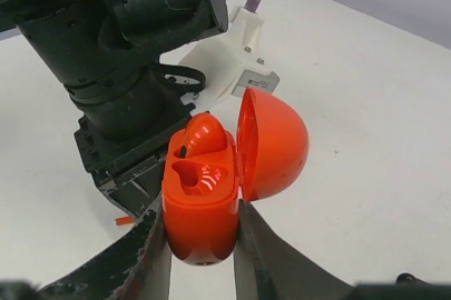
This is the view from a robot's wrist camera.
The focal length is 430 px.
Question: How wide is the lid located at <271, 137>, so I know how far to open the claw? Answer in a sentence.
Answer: A grasp on the lid located at <271, 137> requires a jaw opening of about 0.8 inches.

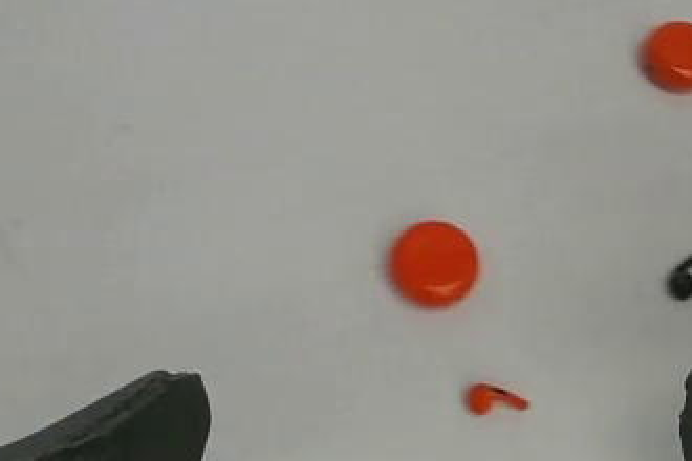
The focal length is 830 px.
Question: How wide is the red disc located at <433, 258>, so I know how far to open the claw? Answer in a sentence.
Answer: A grasp on the red disc located at <433, 258> requires a jaw opening of about 1.9 inches.

